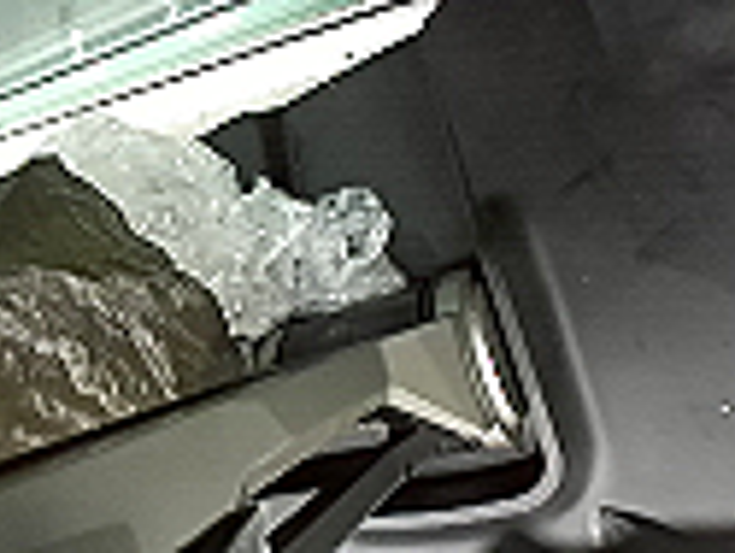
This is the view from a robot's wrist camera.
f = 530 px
Query: Okay, how far behind the surface at x=161, y=414 does the surface at x=632, y=173 sit?
Result: 8.4 inches.
Query: i need the depth for the surface at x=479, y=350
Result: 13.8 inches.
Query: Quick check: how far is the surface at x=632, y=173 from the surface at x=479, y=350?
Result: 6.7 inches.
